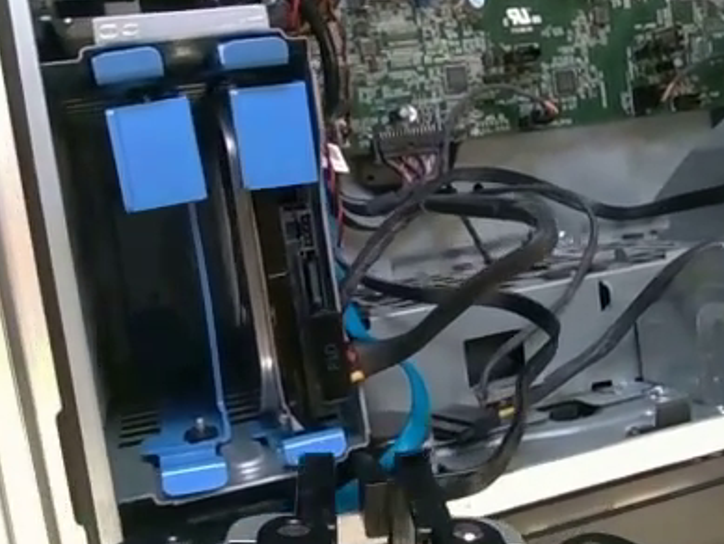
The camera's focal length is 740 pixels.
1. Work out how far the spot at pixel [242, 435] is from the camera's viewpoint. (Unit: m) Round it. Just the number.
0.21
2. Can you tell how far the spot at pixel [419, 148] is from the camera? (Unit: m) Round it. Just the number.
0.34
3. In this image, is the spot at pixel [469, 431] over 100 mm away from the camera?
yes
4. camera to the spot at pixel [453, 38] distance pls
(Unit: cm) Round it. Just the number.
35
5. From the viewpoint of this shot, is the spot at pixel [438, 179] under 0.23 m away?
no
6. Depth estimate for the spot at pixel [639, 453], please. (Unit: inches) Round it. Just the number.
8
